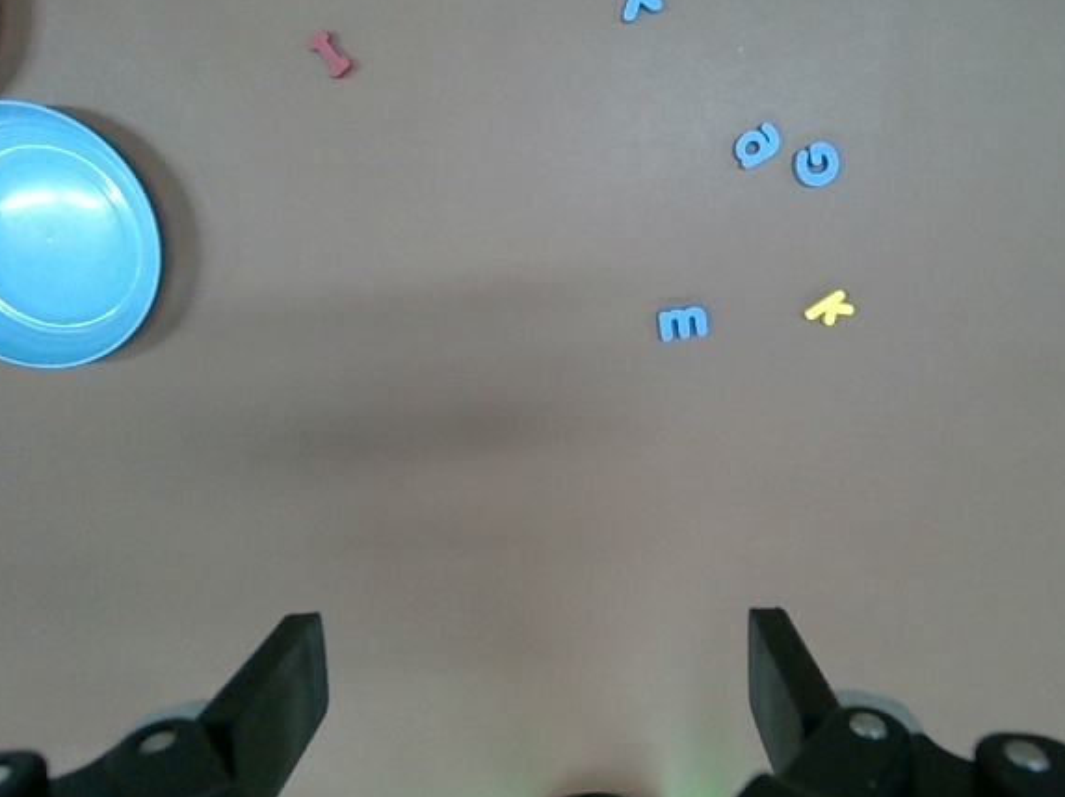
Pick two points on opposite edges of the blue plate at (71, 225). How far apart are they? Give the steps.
True size ≈ 18.4 cm
Edge pixels: (74, 121), (74, 365)
Size in pixels = 365 − 121 = 244 px
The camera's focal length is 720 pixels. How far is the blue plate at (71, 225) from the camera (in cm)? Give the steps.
Depth = focal length × true size / size in pixels = 720 × 18.4 / 244 = 54.3 cm
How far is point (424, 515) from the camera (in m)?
0.61
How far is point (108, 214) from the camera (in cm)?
54.6
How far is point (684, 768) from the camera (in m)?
0.67
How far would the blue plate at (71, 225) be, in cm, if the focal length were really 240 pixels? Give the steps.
Depth = focal length × true size / size in pixels = 240 × 18.4 / 244 = 18.1 cm
